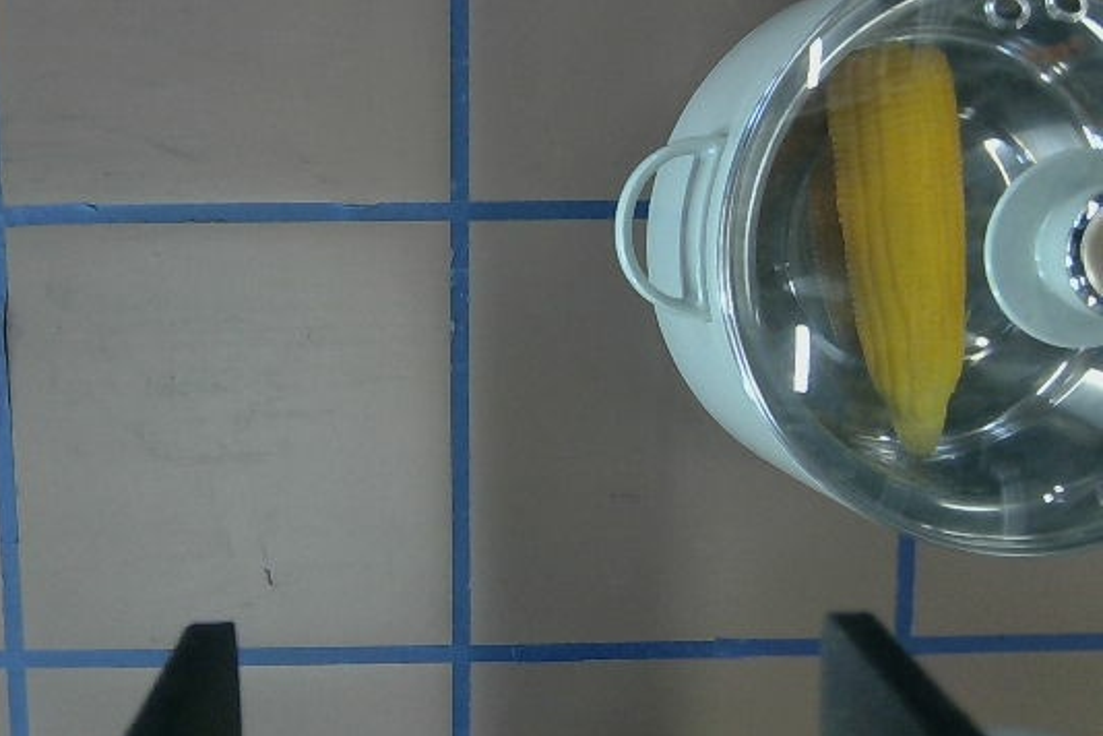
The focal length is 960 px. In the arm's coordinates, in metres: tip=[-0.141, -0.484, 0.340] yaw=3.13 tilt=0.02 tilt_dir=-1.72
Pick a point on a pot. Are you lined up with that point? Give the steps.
Pot: pixel (742, 271)
Spot straight below the gripper: (469, 352)
Gap right in the picture ≈ 0.099 m
Gap up in the picture ≈ 0.049 m
Picture right, in the arm's axes = (cos(yaw), sin(yaw)) = (cos(3.13), sin(3.13)) = (-1.000, 0.012)
Picture up, in the arm's axes = (-sin(yaw), cos(yaw)) = (-0.012, -1.000)
Move = gap right * picture right + gap up * picture up = 0.099 * (-1.000, 0.012) + 0.049 * (-0.012, -1.000) = (-0.100, -0.048) m
New position = tip + move = (-0.141, -0.484) + (-0.100, -0.048) = (-0.241, -0.532) m
Length of the move = sqrt((-0.100)^2 + (-0.048)^2) = 0.111 m
Lined up (within 0.02 m)? 0.111 >= 0.02, so no
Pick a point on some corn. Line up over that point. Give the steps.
Corn: pixel (893, 127)
Spot straight below the gripper: (469, 352)
Gap right in the picture ≈ 0.175 m
Gap up in the picture ≈ 0.106 m
Picture right, in the arm's axes = (cos(yaw), sin(yaw)) = (cos(3.13), sin(3.13)) = (-1.000, 0.012)
Picture up, in the arm's axes = (-sin(yaw), cos(yaw)) = (-0.012, -1.000)
Move = gap right * picture right + gap up * picture up = 0.175 * (-1.000, 0.012) + 0.106 * (-0.012, -1.000) = (-0.176, -0.104) m
New position = tip + move = (-0.141, -0.484) + (-0.176, -0.104) = (-0.317, -0.588) m
Length of the move = sqrt((-0.176)^2 + (-0.104)^2) = 0.204 m
Lined up before moving (within 0.02 m)? 0.204 >= 0.02, so no
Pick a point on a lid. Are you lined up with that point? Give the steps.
Lid: pixel (911, 232)
Spot straight below the gripper: (469, 352)
Gap right in the picture ≈ 0.185 m
Gap up in the picture ≈ 0.062 m
Picture right, in the arm's axes = (cos(yaw), sin(yaw)) = (cos(3.13), sin(3.13)) = (-1.000, 0.012)
Picture up, in the arm's axes = (-sin(yaw), cos(yaw)) = (-0.012, -1.000)
Move = gap right * picture right + gap up * picture up = 0.185 * (-1.000, 0.012) + 0.062 * (-0.012, -1.000) = (-0.186, -0.060) m
New position = tip + move = (-0.141, -0.484) + (-0.186, -0.060) = (-0.327, -0.544) m
Length of the move = sqrt((-0.186)^2 + (-0.060)^2) = 0.195 m
Lined up (within 0.02 m)? 0.195 >= 0.02, so no
